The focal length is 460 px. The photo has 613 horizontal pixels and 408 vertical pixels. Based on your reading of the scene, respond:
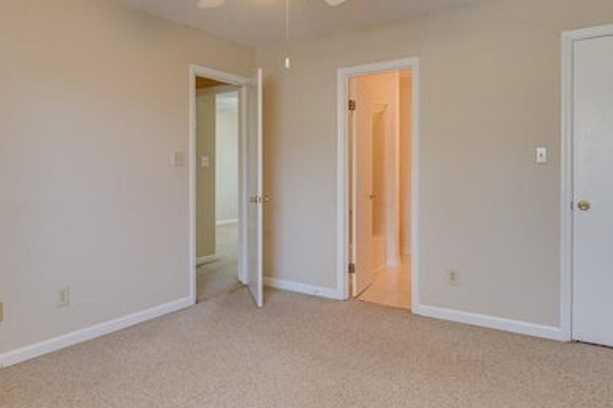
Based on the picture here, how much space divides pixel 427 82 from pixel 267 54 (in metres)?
1.59

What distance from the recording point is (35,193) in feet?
8.57

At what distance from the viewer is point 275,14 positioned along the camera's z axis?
340 centimetres

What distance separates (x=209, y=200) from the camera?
18.0 feet

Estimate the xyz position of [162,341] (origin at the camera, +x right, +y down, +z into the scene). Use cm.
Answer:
(-98, 91, 303)

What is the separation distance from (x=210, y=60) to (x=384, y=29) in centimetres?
149

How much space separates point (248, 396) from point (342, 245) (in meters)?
1.95

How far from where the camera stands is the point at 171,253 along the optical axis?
360 cm

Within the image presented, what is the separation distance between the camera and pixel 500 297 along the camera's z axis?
3544mm

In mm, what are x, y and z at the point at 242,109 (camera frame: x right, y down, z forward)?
(-629, -914, 4262)

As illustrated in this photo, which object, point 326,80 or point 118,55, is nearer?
point 118,55

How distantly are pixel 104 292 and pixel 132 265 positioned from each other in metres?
0.28

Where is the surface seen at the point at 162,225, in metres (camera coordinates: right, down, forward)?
(-1.15, 0.16, 3.50)

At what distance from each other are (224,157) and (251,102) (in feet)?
18.6

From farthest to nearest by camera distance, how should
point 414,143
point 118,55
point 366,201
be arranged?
point 366,201 → point 414,143 → point 118,55

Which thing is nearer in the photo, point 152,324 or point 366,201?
point 152,324

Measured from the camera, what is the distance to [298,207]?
434cm

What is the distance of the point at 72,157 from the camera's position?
2813mm

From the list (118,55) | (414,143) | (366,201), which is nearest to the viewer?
(118,55)

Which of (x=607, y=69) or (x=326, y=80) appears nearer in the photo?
(x=607, y=69)

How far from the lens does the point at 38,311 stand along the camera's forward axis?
2694 millimetres

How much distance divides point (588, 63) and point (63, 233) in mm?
3549

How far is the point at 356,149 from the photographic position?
4188 millimetres
